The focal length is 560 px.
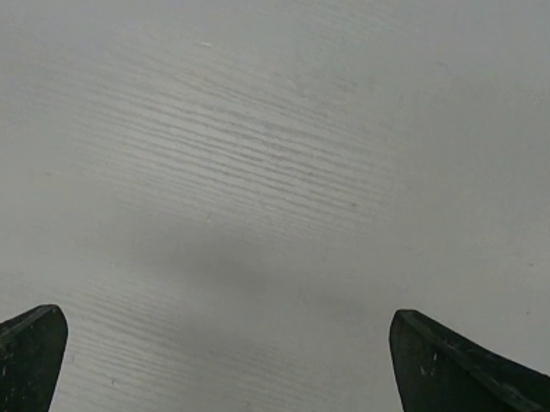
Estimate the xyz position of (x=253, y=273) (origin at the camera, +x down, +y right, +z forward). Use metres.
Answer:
(0.035, -0.011, 0.285)

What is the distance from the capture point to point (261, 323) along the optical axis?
0.28 meters

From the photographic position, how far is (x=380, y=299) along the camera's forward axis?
0.954 feet

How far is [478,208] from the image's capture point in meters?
0.30

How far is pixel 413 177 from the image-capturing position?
29.3 centimetres

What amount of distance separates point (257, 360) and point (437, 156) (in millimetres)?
141

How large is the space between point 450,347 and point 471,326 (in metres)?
0.20

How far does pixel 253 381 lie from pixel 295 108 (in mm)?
143

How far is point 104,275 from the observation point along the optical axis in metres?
0.28

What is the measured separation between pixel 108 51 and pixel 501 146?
0.21m

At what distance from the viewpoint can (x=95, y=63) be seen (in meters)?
0.28

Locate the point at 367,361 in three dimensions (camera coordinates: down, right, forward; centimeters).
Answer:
(8.3, 4.9, 29.0)

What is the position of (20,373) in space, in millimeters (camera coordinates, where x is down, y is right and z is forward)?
(37, -56, 116)

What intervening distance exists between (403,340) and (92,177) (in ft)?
0.63

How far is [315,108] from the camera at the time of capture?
0.29m

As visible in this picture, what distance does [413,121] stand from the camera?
293 mm

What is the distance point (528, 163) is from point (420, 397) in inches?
8.28

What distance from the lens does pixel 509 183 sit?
11.70 inches
